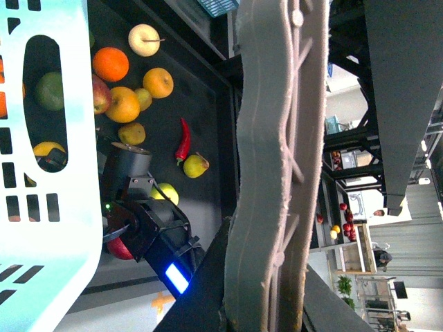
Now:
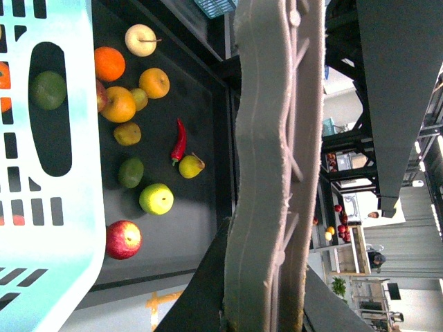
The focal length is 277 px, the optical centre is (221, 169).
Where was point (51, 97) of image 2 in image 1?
[56, 98]
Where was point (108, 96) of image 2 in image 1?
[112, 96]
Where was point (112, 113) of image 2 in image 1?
[116, 113]
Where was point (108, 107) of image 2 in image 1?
[112, 107]
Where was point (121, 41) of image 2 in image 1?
[125, 41]
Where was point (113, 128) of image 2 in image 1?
[117, 129]
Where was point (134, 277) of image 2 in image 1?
[140, 277]
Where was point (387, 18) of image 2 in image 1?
[393, 14]
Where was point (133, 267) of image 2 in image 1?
[139, 266]
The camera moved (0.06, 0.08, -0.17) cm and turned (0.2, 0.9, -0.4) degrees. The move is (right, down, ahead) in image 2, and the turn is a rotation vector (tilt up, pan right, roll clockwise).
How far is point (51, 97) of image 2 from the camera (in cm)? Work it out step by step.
Same point in image 1: (56, 98)
Lens distortion: small
Corrected for the turn = (56, 98) rotated by (-0.2, -0.9, 0.4) degrees = (51, 97)
Shift in x = 51 − 51 = 0 px, too small to triangulate
Estimated depth ≈ 48.4 cm
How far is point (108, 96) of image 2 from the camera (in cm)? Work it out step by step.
Same point in image 1: (112, 96)
Lens distortion: small
Corrected for the turn = (112, 96) rotated by (-0.2, -0.9, 0.4) degrees = (108, 96)
Shift in x = 108 − 108 = 0 px, too small to triangulate
Estimated depth ≈ 59.4 cm
